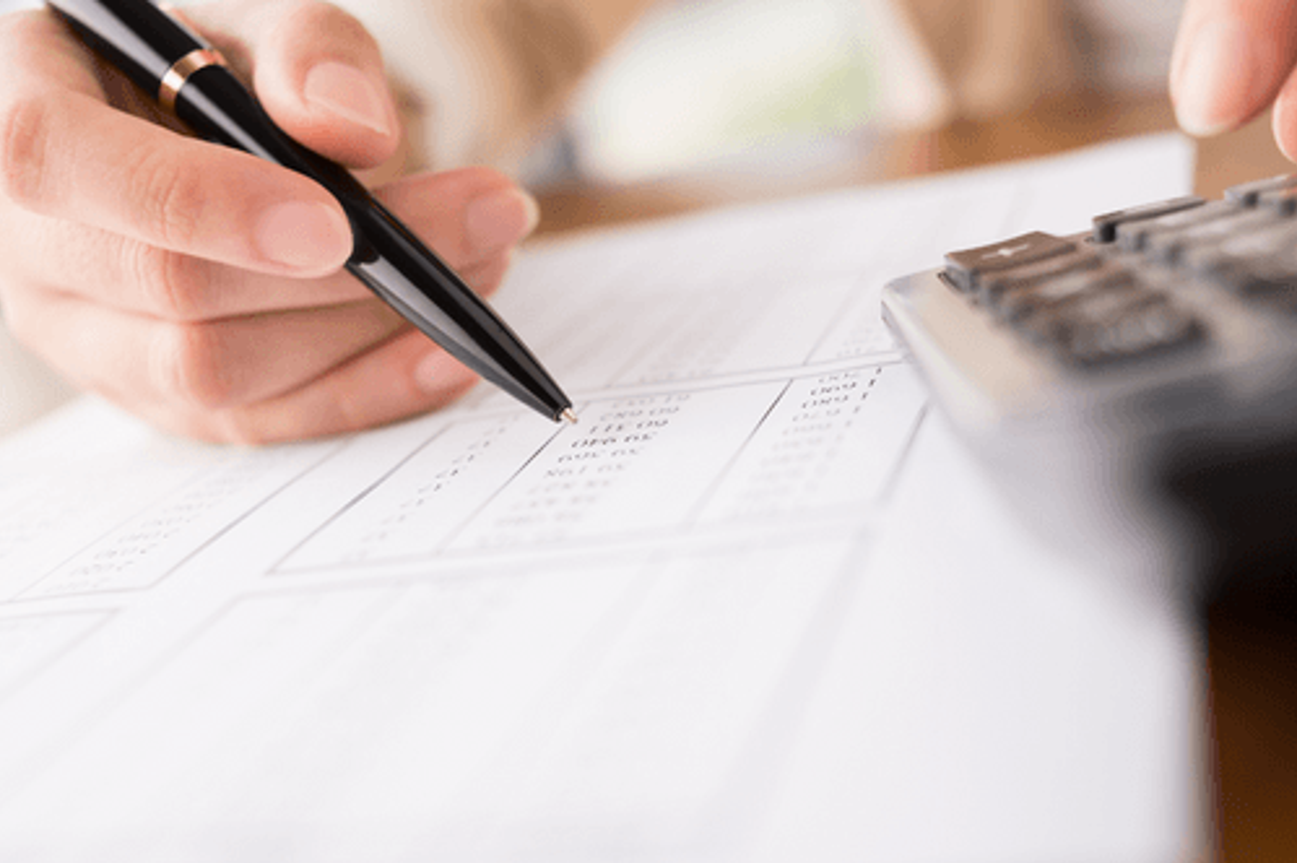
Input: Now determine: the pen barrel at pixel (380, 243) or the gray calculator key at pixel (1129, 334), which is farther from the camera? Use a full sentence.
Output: Checking the pen barrel at pixel (380, 243) against the gray calculator key at pixel (1129, 334), the farther from the camera turns out to be the pen barrel.
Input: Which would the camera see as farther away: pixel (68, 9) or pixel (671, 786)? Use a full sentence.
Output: In this photo, of pixel (68, 9) and pixel (671, 786), the more distant one is pixel (68, 9).
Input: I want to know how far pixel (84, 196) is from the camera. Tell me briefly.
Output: Looking through the camera, pixel (84, 196) is about 20.4 centimeters away.
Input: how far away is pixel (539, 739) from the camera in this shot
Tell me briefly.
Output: Pixel (539, 739) has a depth from the camera of 13.3 centimeters.
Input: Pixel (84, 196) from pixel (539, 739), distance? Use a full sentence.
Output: The vector from pixel (84, 196) to pixel (539, 739) has a length of 11.6 centimeters.
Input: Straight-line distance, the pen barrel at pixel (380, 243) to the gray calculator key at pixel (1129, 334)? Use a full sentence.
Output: The Euclidean distance from the pen barrel at pixel (380, 243) to the gray calculator key at pixel (1129, 334) measures 10.7 centimeters.
